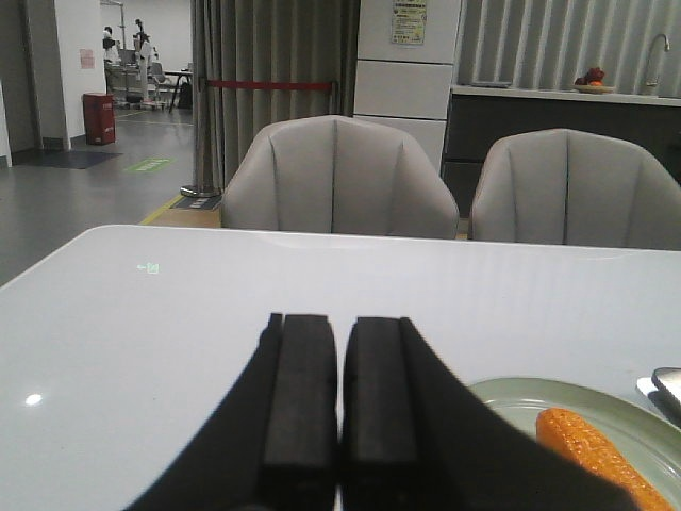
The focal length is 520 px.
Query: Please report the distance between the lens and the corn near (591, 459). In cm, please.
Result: 33.2 centimeters.
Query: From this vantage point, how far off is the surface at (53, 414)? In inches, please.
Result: 16.1 inches.
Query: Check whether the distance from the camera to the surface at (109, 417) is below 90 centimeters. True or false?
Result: True.
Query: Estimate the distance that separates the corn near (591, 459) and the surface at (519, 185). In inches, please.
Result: 35.0 inches.
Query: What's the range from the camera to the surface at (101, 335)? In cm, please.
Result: 52.6 centimeters.
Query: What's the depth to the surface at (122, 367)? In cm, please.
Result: 47.6 centimeters.
